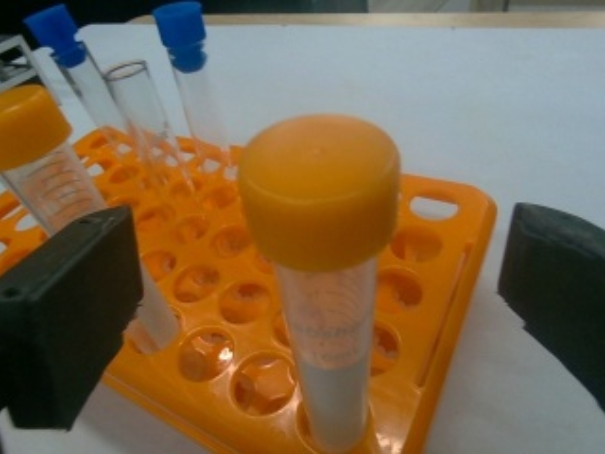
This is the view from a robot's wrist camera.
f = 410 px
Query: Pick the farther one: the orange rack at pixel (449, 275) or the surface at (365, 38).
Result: the surface at (365, 38)
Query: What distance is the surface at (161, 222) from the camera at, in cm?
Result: about 18.5 centimetres
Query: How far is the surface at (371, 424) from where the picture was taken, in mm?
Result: about 106 millimetres
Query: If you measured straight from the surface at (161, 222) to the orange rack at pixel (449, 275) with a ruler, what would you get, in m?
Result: about 0.124 metres
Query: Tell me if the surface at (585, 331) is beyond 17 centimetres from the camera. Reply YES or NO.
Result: NO
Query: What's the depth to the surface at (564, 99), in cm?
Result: about 28.3 centimetres
